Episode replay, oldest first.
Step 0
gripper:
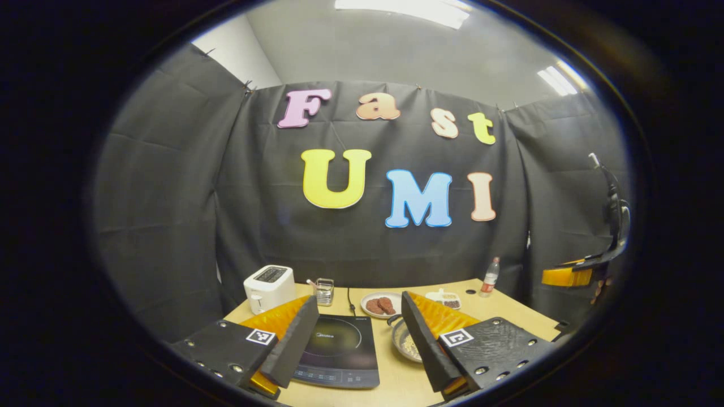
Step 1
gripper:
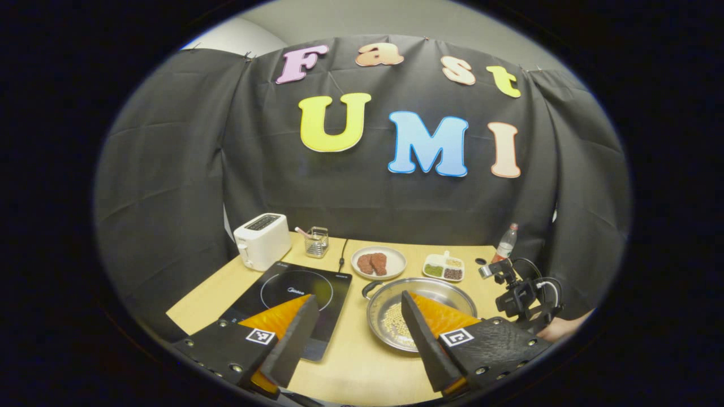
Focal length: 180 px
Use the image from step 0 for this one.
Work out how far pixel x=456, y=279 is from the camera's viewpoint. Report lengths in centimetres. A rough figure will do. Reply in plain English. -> Seen from the camera, pixel x=456, y=279 lies at a depth of 88 cm.
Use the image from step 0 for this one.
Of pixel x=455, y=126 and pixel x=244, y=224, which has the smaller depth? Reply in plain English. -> Looking at pixel x=455, y=126 and pixel x=244, y=224, the camera sits closer to pixel x=244, y=224.
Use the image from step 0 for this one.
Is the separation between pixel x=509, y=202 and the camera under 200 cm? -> Yep.
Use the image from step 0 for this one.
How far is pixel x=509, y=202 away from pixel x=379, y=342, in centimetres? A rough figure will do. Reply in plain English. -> As the crow flies, pixel x=509, y=202 to pixel x=379, y=342 is 117 cm.
